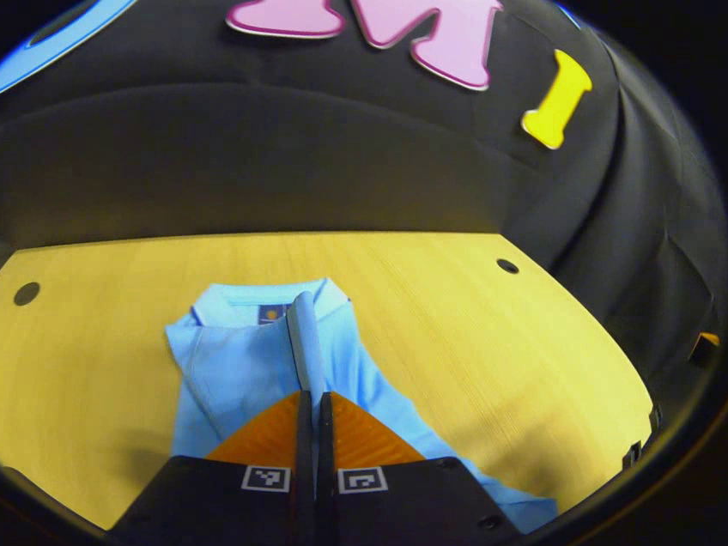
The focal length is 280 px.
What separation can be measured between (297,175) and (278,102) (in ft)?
0.388

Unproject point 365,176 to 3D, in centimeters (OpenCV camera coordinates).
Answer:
(0.6, -15.9, 37.9)

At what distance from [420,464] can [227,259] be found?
1.195 ft

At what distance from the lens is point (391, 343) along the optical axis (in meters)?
0.295

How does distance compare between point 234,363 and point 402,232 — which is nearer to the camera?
point 234,363

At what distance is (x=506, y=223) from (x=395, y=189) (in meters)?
0.344

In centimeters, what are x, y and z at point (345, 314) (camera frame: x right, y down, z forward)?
(-2.0, 5.2, 30.1)

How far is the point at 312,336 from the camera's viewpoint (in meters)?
0.164

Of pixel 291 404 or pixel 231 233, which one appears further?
pixel 231 233

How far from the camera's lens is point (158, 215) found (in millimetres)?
302

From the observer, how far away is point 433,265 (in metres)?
0.438

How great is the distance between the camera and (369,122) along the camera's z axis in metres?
0.313

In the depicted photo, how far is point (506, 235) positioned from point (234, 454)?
2.322 ft

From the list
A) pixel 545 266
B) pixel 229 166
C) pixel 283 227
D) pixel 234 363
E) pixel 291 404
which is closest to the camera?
pixel 291 404

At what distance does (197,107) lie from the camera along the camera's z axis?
0.736 ft

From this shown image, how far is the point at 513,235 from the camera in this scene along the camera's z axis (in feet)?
2.080

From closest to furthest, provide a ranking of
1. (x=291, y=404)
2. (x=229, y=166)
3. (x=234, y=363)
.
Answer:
(x=291, y=404), (x=234, y=363), (x=229, y=166)

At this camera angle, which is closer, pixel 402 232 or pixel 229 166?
pixel 229 166

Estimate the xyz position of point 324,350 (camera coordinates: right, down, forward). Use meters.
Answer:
(-0.037, 0.085, 0.253)

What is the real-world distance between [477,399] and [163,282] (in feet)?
1.329

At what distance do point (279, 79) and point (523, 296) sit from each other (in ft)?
1.685

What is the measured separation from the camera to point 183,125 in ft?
0.755

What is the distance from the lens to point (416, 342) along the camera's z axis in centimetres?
30.5
